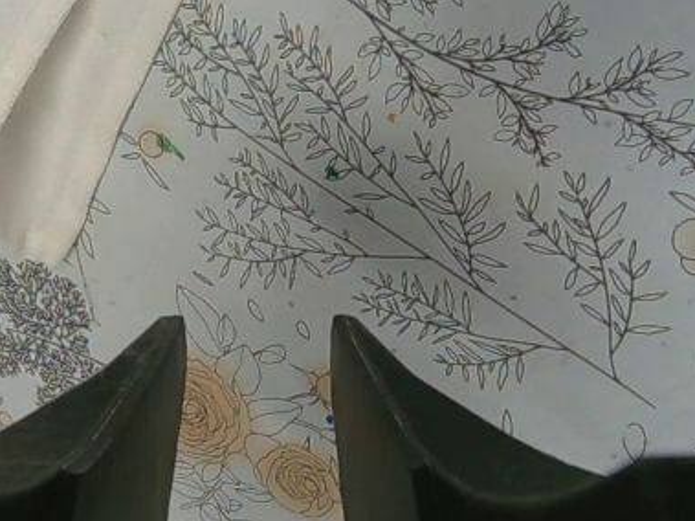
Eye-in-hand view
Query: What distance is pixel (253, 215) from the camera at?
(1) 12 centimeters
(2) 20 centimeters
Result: 2
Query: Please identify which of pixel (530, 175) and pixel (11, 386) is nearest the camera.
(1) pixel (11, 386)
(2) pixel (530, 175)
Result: 2
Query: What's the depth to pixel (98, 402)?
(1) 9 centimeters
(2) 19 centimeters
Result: 1
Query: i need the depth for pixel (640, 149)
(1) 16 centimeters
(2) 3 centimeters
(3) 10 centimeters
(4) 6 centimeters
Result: 1
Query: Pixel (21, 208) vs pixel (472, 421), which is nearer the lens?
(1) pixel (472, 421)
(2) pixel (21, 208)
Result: 1
